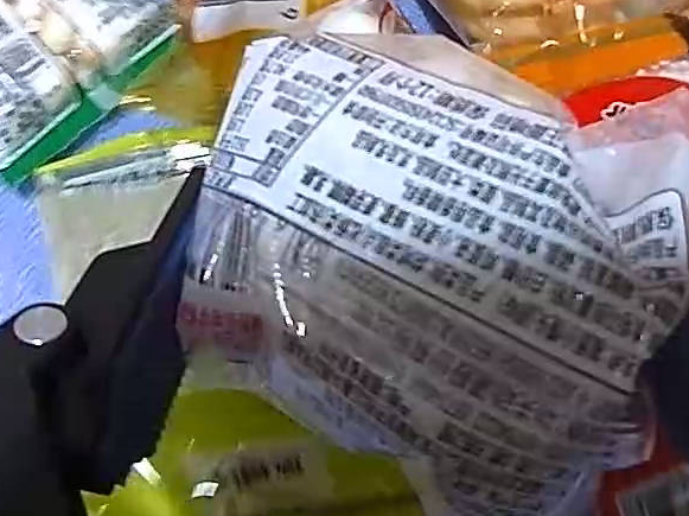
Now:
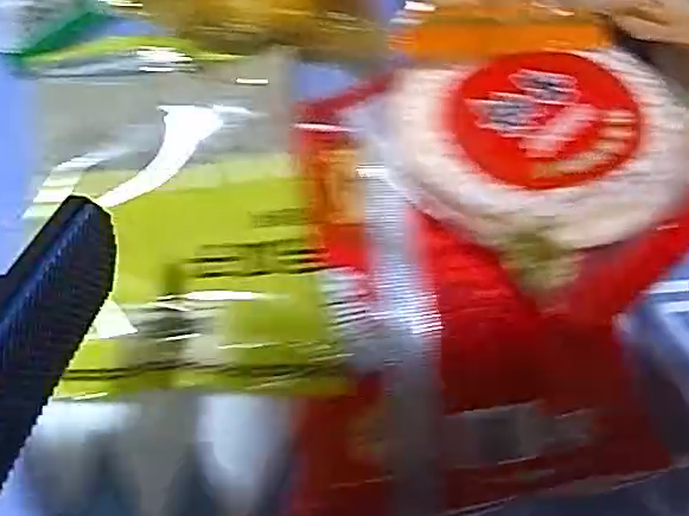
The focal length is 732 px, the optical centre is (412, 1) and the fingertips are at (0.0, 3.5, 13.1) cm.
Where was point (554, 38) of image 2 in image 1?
[636, 59]
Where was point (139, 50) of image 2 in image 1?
[165, 146]
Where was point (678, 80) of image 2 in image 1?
out of view
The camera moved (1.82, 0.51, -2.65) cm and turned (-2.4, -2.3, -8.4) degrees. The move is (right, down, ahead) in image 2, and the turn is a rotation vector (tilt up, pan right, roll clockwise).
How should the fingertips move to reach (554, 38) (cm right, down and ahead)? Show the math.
In image 1: (636, 59)
Lens distortion: small
With the camera's turn undone = (636, 59) rotated by (2.4, 2.3, 8.4) degrees = (659, 63)
Parallax in x = 659 - 554 = 105 px
Pixels from centre = 659 - 412 = 247 px
Depth = (focal length * move right - pixels from centre * move ahead) / parallax = (732 * 1.82 - 247 * (-2.65)) / 105 = (1332.24 - (-654.55)) / 105 = 1986.79 / 105 = 18.9 cm
Right of the camera = (x - centre x) * depth / focal length = (554 - 412) * 18.9 / 732 = 3.7 cm
Down from the camera = (y - centre y) * depth / focal length = (38 - 1) * 18.9 / 732 = 1.0 cm
Offset = (right, down, depth) - fingertips = (3.7, 1.0, 18.9) - (0.0, 3.5, 13.1) = (3.7, -2.5, 5.8) cm
Would closing now pinch that exact spot? no
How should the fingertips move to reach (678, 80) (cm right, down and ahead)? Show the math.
In image 1: out of view, so can't triangulate
Depth by eye: about 20.3 cm
Right of the camera: about 7.8 cm
Down from the camera: about 2.3 cm
Offset = (right, down, depth) - fingertips = (7.8, 2.3, 20.3) - (0.0, 3.5, 13.1) = (7.8, -1.2, 7.2) cm
Would closing now pinch that exact spot? no
